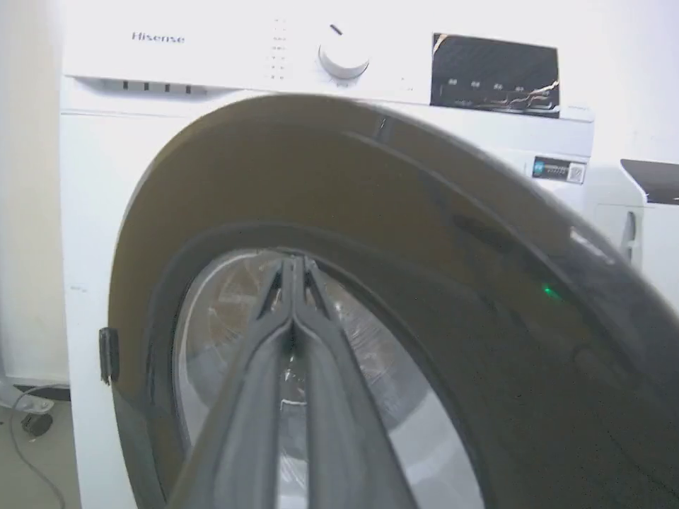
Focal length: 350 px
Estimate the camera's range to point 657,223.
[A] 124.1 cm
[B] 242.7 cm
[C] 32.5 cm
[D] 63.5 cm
[D] 63.5 cm
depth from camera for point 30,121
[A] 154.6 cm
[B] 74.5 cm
[B] 74.5 cm
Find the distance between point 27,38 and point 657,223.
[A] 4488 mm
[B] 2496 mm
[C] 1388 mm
[C] 1388 mm
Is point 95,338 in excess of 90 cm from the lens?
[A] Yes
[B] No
[B] No
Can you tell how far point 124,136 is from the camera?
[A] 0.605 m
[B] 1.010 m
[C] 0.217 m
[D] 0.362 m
[D] 0.362 m
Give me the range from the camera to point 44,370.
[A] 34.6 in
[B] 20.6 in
[A] 34.6 in
